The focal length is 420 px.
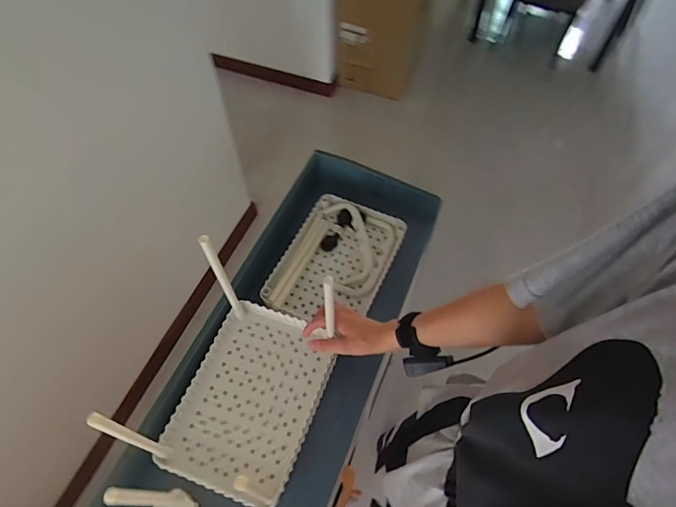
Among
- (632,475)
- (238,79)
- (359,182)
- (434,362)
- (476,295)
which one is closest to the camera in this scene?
(632,475)

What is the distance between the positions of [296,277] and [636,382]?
657 millimetres

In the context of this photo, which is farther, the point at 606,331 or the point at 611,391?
the point at 606,331

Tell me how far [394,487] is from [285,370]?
265 millimetres

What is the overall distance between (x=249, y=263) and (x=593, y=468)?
2.102ft

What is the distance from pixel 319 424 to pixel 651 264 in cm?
55.4

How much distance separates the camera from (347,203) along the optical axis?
3.055 feet

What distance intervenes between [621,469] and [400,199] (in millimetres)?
727

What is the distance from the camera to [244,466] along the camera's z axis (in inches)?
25.27

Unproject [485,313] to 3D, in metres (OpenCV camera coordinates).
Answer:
(0.182, 0.075, 0.523)

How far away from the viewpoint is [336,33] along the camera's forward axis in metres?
2.28

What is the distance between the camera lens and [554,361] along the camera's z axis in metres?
0.37

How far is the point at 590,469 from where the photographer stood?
273 mm

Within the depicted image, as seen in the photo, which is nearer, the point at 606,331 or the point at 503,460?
the point at 606,331

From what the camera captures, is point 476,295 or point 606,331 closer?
point 606,331

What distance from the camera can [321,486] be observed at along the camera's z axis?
666mm

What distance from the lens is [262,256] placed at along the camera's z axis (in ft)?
2.72

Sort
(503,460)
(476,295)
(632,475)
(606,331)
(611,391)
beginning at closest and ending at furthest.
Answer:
(632,475)
(611,391)
(606,331)
(503,460)
(476,295)

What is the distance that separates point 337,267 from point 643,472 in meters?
0.67

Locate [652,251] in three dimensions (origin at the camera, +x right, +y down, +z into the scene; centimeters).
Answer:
(23.4, -0.1, 31.7)

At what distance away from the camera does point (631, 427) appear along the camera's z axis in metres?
0.25

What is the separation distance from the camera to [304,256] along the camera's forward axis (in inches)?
34.70

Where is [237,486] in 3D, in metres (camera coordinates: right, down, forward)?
(-0.151, 0.349, 0.625)
